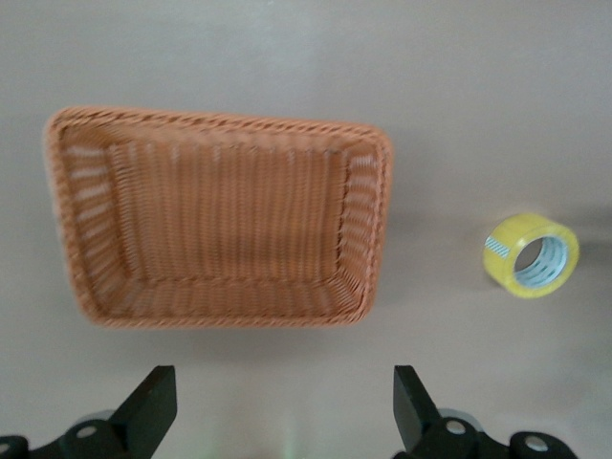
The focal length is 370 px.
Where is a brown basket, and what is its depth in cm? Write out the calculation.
Location: (76, 269)
Edges: (55, 213), (384, 232)
Size in pixels = √((384 - 55)² + (232 - 213)²) = 330 px
Physical size ≈ 34.5 cm
Depth = focal length · physical size / size in pixels = 370 · 34.5 / 330 = 38.7 cm
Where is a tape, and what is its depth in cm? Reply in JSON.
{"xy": [532, 255], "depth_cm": 54.4}
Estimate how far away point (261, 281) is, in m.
0.490
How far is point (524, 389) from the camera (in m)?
0.637
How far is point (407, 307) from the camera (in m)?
0.544
